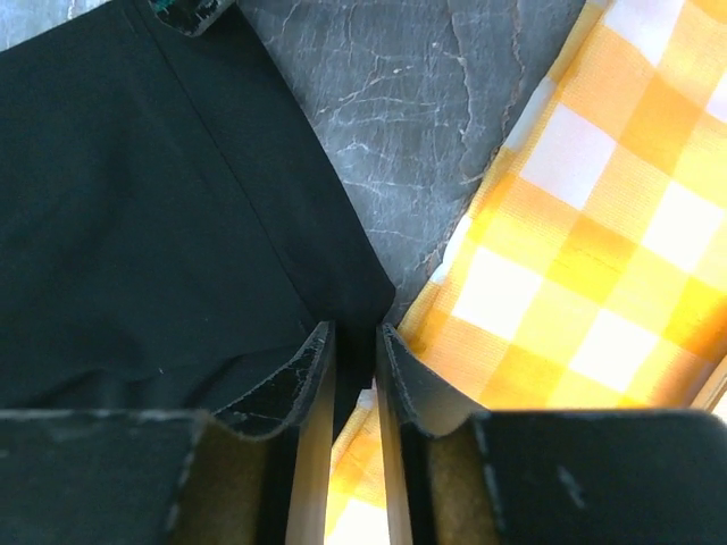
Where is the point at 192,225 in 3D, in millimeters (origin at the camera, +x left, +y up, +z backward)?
(54, 15, -142)

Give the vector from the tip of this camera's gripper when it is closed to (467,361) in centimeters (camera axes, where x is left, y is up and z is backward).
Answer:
(-3.9, -1.0, -0.5)

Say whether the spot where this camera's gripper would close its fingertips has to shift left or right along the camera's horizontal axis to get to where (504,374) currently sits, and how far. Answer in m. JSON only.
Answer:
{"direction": "right", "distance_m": 0.053}

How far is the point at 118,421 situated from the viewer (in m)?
0.04

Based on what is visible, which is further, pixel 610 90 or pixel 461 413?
pixel 610 90

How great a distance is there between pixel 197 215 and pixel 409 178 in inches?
2.76

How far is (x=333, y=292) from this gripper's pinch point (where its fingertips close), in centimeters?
1.6

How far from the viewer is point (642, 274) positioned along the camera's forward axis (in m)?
0.16

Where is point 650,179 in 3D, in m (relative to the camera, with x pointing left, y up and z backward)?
(-0.099, 0.032, -0.150)

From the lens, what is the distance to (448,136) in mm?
147

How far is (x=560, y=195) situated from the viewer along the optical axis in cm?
14.6

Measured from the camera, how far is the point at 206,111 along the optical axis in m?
0.14

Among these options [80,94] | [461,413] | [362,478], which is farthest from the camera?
[362,478]

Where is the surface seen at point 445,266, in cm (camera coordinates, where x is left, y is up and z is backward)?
(-2.8, 0.2, -14.8)

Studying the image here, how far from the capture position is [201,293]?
5.75 inches

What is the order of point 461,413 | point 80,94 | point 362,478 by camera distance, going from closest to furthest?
1. point 461,413
2. point 80,94
3. point 362,478

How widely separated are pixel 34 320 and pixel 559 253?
174mm

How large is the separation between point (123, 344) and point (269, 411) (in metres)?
0.09

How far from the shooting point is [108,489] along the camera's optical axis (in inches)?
1.23

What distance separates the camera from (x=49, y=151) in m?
0.13

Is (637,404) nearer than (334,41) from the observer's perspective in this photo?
No

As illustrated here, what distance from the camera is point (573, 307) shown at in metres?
0.15

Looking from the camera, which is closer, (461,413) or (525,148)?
(461,413)

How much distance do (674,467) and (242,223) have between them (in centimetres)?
13.1

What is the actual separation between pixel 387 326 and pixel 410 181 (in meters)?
0.05

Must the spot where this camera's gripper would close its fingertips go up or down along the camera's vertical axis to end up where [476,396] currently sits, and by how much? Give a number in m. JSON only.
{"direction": "down", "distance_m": 0.023}

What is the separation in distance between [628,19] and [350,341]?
0.447ft
